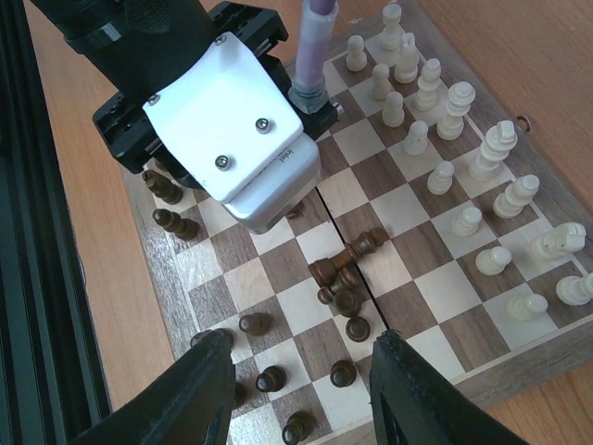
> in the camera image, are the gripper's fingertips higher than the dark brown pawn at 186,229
No.
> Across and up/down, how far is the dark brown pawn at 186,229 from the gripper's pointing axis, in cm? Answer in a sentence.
Go 8.6 centimetres to the left and 5.0 centimetres down.
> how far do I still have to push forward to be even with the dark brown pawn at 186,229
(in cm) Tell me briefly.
Approximately 16.8 centimetres.
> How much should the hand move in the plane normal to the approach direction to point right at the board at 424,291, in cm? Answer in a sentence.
The sideways and vertical offset from the gripper's axis to the board at 424,291 is 7.9 centimetres to the right and 6.9 centimetres down.
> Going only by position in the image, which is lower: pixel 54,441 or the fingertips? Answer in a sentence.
Pixel 54,441 is lower in the image.
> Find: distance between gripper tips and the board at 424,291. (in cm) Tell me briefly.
Approximately 15.9 centimetres.
